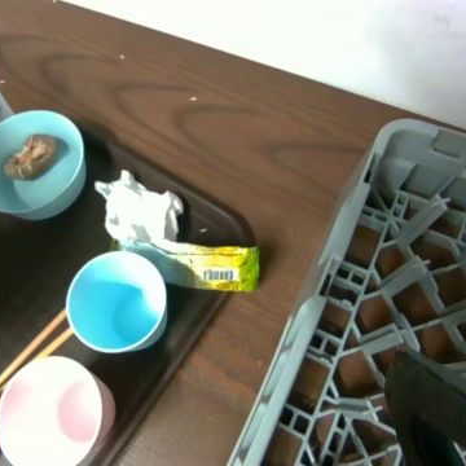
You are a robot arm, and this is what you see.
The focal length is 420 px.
sideways offset the small light-blue bowl at pixel (31,199) vs gripper
(Unit: m)
0.157 left
how much further forward from the gripper tips to the small light-blue bowl at pixel (31,199)
(Unit: m)
0.358
